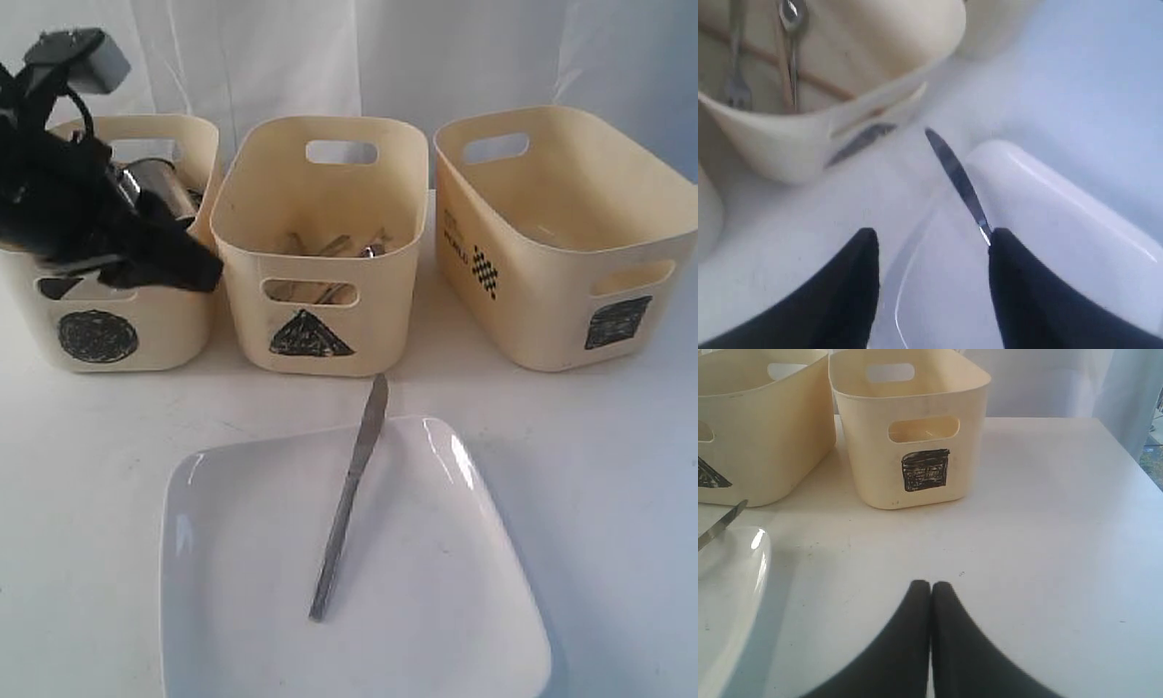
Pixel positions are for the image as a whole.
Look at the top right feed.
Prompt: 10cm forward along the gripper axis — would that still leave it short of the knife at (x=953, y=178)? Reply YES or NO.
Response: YES

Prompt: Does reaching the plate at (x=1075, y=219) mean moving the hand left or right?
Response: Right

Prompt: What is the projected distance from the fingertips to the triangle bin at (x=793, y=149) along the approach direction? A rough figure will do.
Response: ~10cm

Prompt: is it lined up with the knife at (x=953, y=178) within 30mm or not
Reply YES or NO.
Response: NO

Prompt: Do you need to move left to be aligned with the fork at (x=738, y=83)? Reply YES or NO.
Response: YES

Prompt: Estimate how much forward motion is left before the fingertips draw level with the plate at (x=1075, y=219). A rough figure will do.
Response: ~21cm

